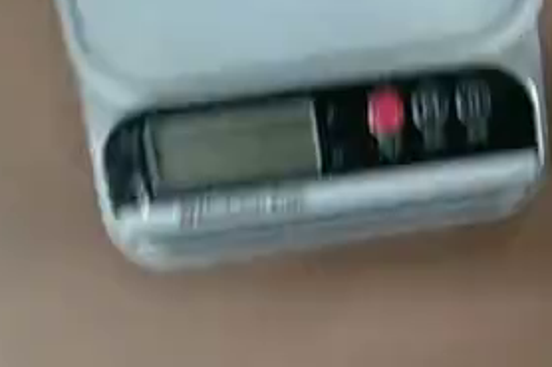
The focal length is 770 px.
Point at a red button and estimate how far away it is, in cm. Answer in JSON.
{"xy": [386, 114], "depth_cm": 25.4}
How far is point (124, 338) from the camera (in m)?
0.280
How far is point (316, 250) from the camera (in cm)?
28.0
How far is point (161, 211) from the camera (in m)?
0.253
